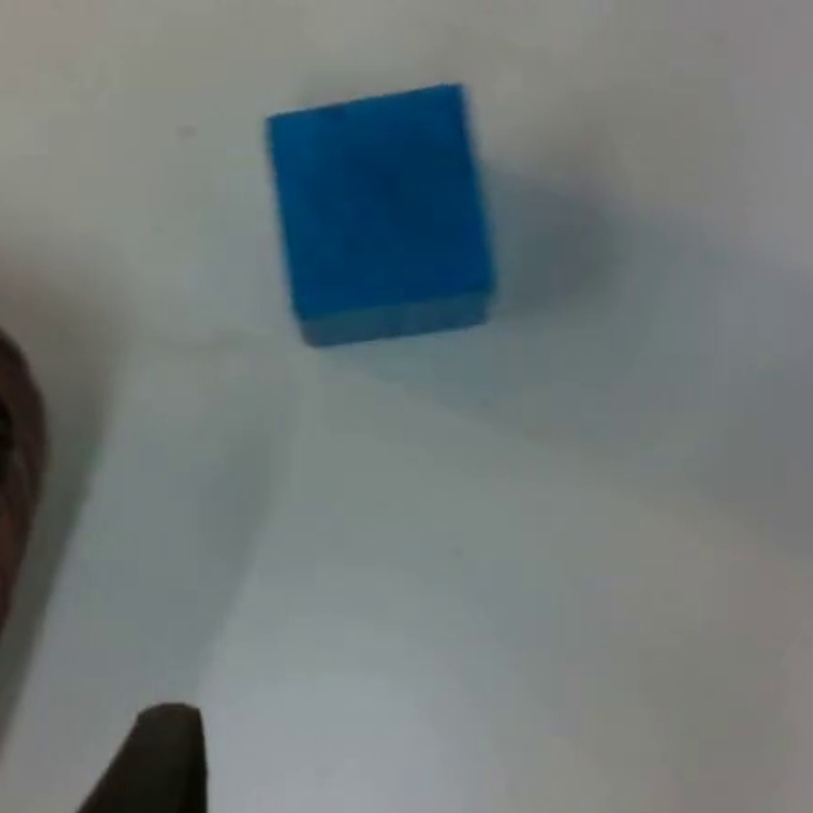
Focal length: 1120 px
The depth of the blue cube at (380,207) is 11 inches.
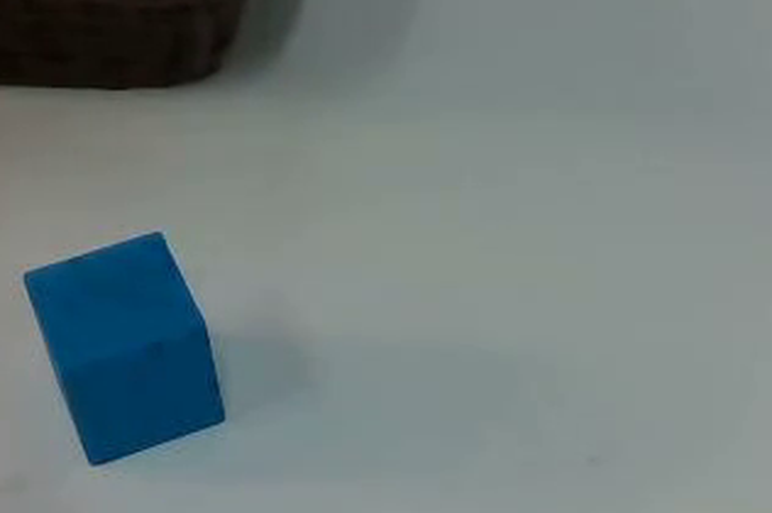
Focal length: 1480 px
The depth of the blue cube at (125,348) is 19 inches.
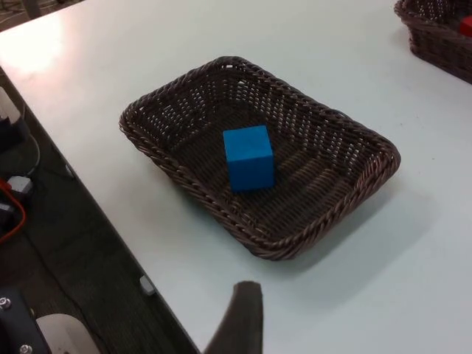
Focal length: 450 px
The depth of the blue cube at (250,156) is 19 inches.
